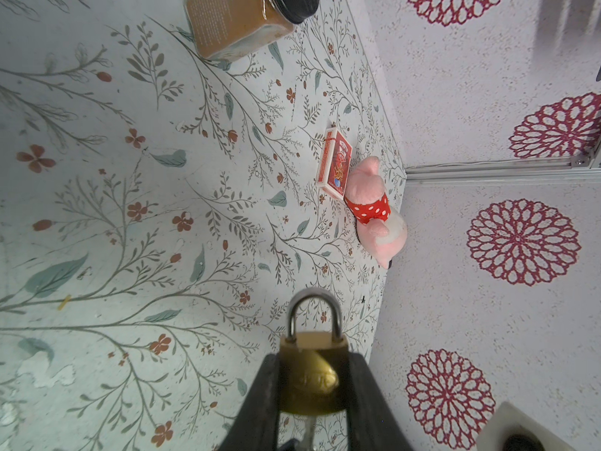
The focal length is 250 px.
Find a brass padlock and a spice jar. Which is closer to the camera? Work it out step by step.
Brass padlock: at (313, 353), depth ~ 8.3 cm
Spice jar: at (235, 27), depth ~ 18.9 cm
Compare the depths: 8.3 < 18.9
Closer: brass padlock
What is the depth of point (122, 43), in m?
0.177
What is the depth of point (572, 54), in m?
0.430
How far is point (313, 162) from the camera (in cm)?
36.8
